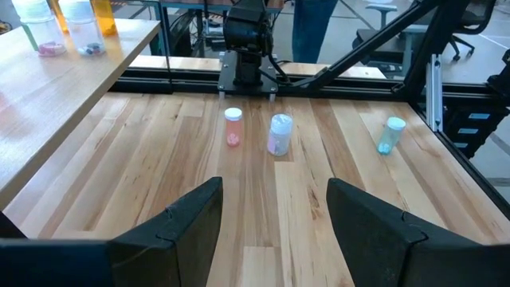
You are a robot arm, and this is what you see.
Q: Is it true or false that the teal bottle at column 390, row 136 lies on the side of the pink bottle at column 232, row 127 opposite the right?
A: False.
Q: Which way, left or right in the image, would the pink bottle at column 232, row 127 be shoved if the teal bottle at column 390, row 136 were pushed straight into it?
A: Left.
